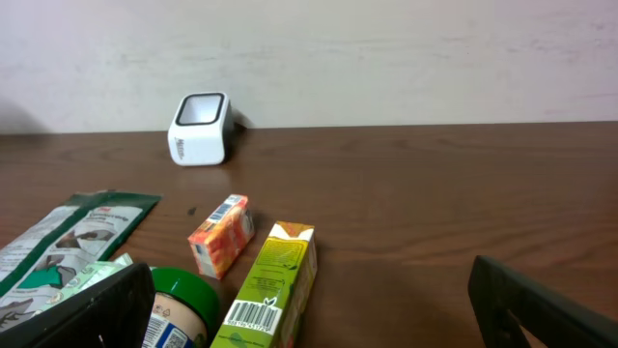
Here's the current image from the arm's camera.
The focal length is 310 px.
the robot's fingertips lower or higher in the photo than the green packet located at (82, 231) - lower
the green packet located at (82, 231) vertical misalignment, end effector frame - down: 0.14 m
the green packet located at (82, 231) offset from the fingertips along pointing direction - 0.22 m
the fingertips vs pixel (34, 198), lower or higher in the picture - lower
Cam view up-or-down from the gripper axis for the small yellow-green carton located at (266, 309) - down
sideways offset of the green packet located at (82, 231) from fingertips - left: 0.26 m
